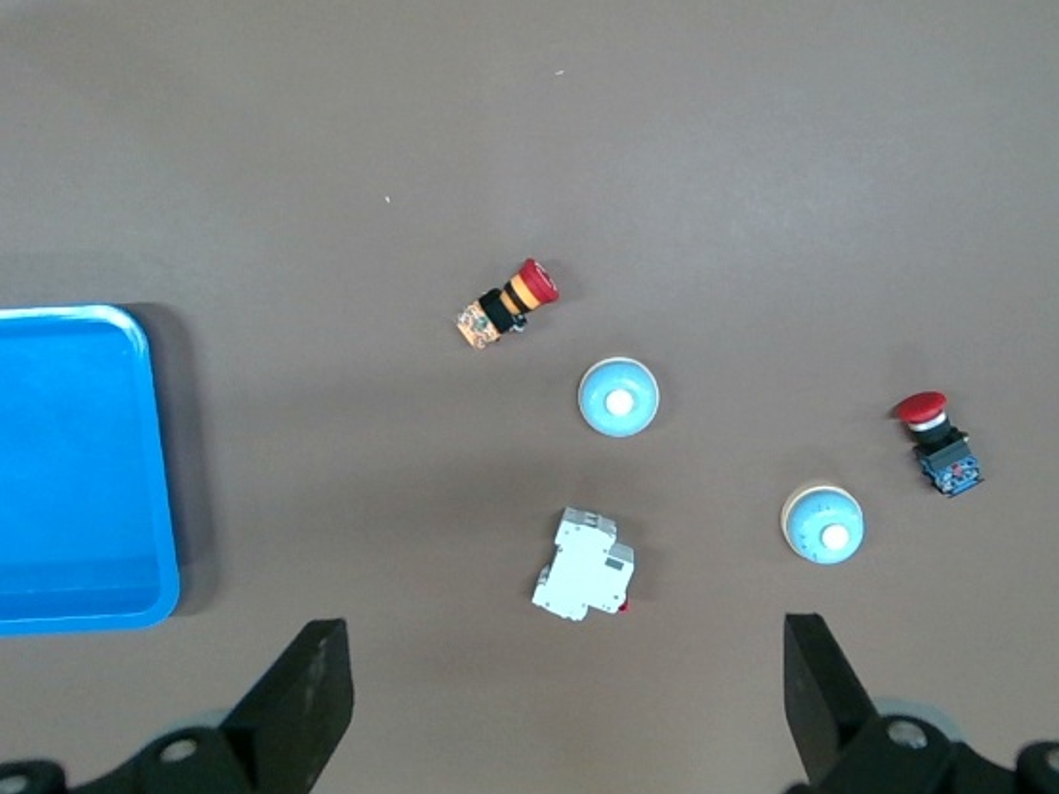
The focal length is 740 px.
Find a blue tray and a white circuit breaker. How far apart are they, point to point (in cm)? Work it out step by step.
Blue tray: pixel (86, 531), depth ≈ 61.5 cm
White circuit breaker: pixel (592, 569), depth ≈ 57.6 cm
Gap in the image plane ≈ 42.8 cm
Depth gap = 61.5 - 57.6 = 3.9 cm
Distance = √(gap in the image plane² + depth gap²) = √(42.8² + 3.9²) = 43.0 cm
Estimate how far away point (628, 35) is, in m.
0.56
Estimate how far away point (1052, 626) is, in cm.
61.4
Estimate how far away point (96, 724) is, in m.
0.64
